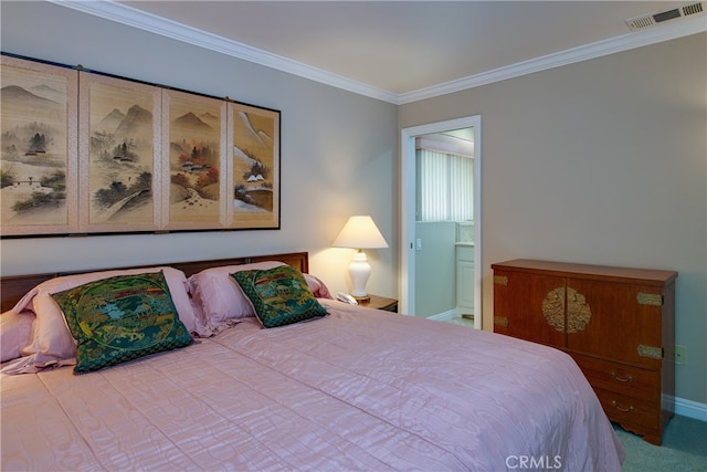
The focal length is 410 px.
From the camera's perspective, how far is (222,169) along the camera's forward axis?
2836 millimetres

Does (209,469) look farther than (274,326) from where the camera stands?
No

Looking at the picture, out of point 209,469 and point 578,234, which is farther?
point 578,234

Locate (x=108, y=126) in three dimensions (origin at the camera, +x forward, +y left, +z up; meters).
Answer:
(2.33, 1.40, 0.63)

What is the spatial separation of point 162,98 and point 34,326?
1.47 metres

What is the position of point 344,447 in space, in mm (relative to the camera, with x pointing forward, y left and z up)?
(1097, 25, -570)

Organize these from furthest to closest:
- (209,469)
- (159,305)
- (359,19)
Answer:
(359,19) → (159,305) → (209,469)

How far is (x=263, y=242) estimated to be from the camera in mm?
3115

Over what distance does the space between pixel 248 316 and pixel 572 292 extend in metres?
2.08

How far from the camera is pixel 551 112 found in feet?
10.5

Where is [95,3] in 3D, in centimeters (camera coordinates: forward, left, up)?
(225, 143, 128)

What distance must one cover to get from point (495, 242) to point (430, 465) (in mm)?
2788

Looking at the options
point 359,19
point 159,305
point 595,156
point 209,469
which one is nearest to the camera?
point 209,469

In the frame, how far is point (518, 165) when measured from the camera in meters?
3.40

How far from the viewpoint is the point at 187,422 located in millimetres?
1234

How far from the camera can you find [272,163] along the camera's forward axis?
10.2 ft

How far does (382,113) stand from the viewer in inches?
159

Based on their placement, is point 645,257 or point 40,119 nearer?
point 40,119

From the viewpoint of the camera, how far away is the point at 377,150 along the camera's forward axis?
13.1 ft

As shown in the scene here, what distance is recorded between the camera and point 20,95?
204 cm

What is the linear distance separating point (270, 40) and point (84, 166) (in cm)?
146

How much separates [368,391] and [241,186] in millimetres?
1975

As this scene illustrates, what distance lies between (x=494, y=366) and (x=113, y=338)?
1.58 meters
